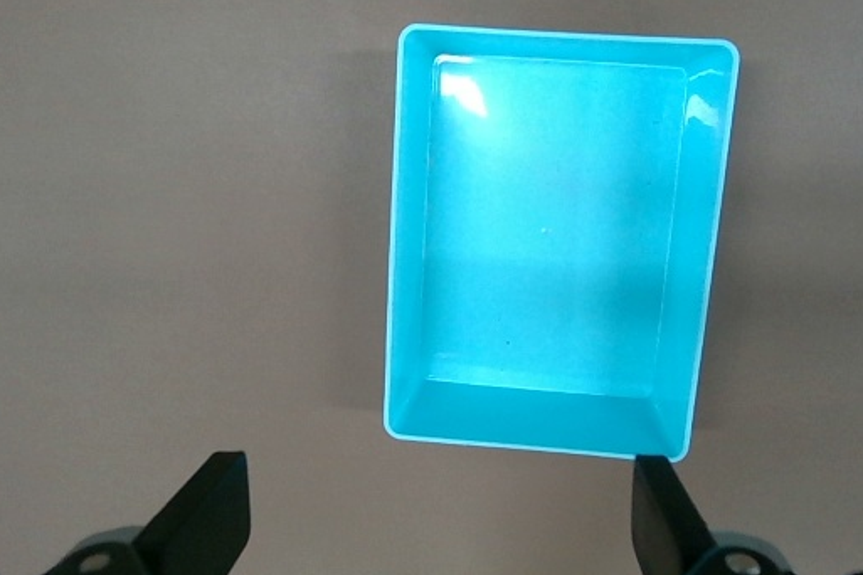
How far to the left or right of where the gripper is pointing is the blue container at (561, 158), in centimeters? Probably 7.9 centimeters right.
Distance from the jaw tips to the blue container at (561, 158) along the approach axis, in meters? About 0.419 meters along the axis.
